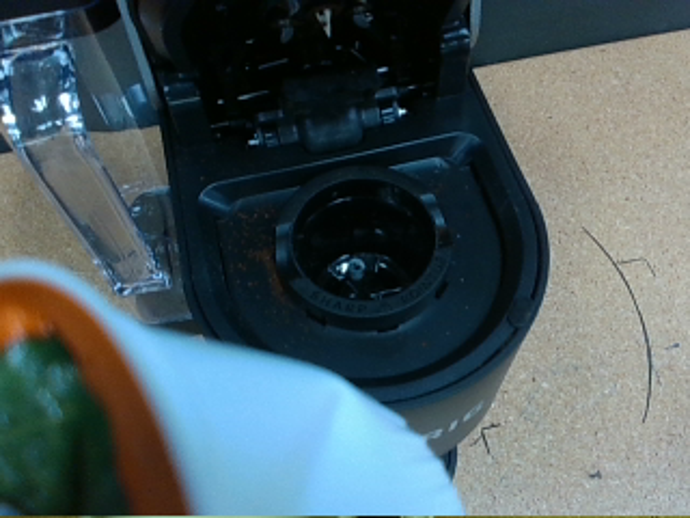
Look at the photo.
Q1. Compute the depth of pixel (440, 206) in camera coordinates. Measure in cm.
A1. 23.2 centimetres

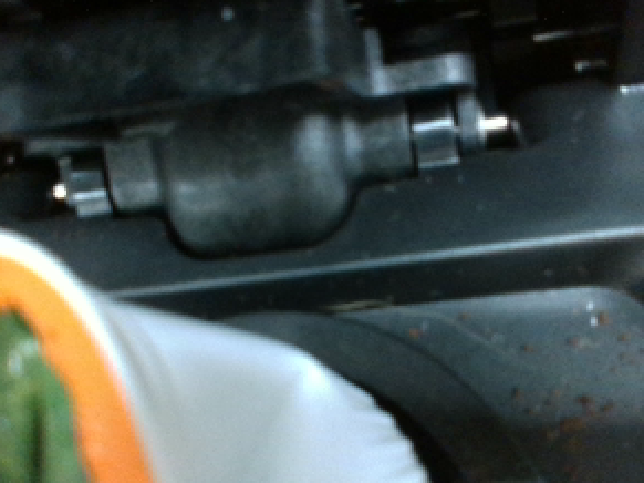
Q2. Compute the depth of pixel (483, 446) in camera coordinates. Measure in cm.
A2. 6.3 centimetres

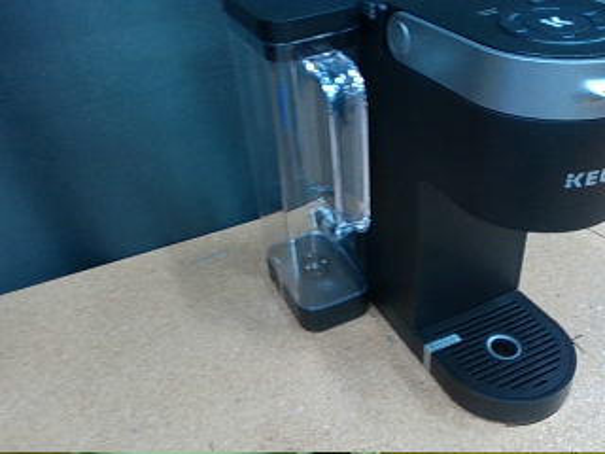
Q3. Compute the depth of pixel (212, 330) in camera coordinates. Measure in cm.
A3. 58.5 centimetres

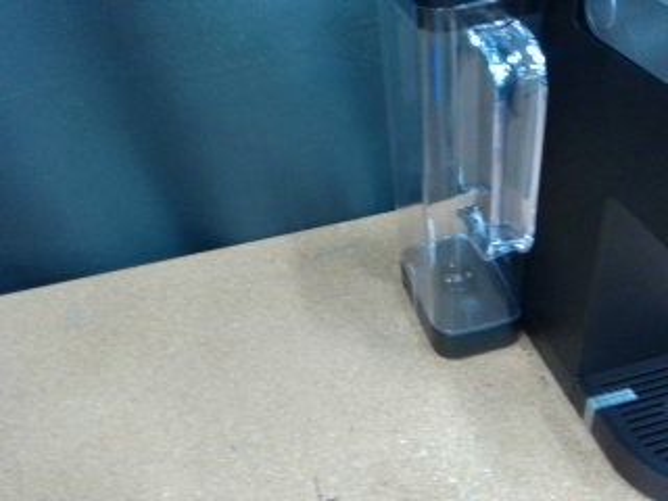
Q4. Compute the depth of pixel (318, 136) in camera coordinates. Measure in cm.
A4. 62.4 centimetres

